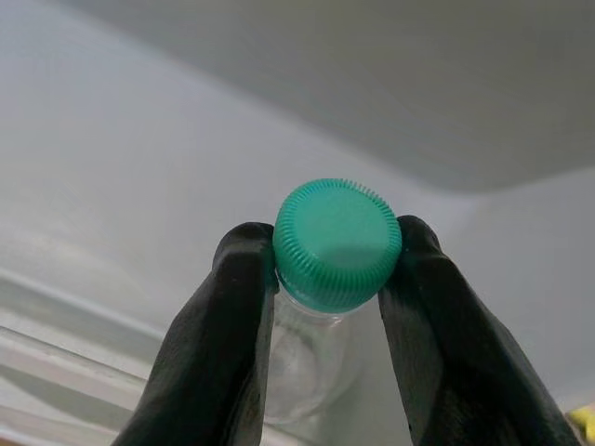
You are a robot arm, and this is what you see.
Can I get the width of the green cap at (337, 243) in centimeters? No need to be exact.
3 centimeters

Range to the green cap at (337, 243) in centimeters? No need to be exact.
8 centimeters

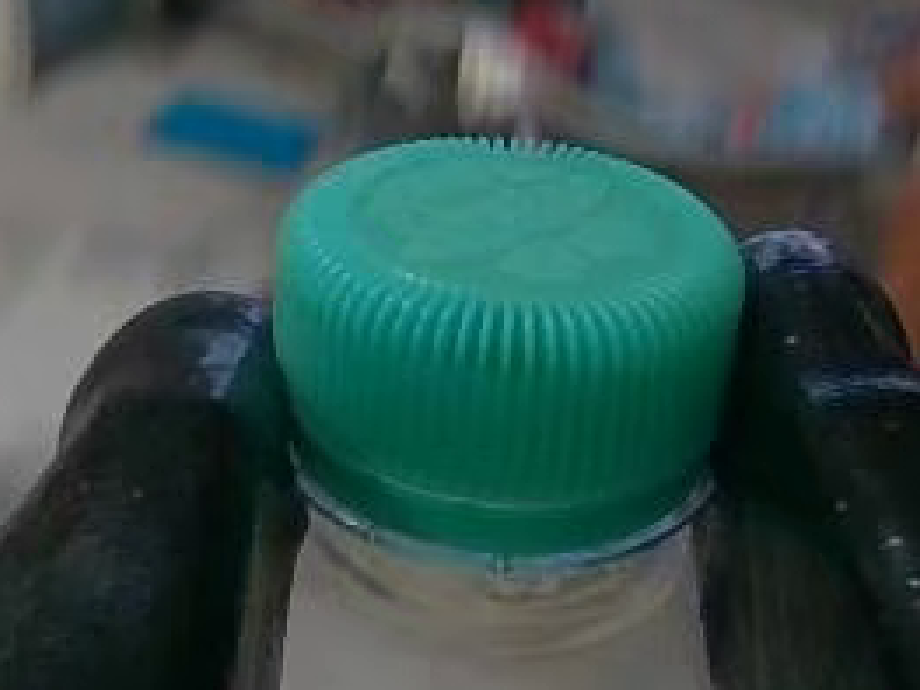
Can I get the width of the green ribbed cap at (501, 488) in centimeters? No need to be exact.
3 centimeters

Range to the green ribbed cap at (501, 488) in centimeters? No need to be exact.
8 centimeters

